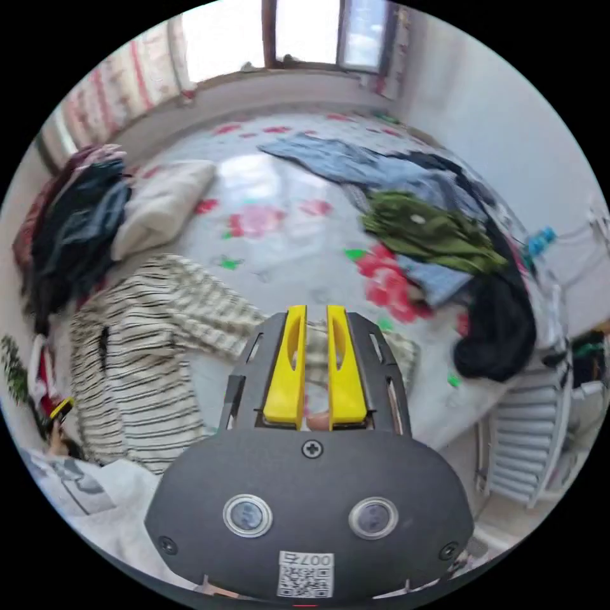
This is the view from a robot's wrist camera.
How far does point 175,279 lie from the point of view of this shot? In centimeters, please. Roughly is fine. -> ~38 cm
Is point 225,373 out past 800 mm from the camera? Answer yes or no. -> no
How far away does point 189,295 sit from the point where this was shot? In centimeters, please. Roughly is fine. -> ~38 cm
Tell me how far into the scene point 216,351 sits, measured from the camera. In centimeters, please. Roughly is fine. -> ~35 cm
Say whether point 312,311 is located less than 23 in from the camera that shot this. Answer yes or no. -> yes
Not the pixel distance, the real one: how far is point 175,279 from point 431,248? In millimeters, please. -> ~678 mm
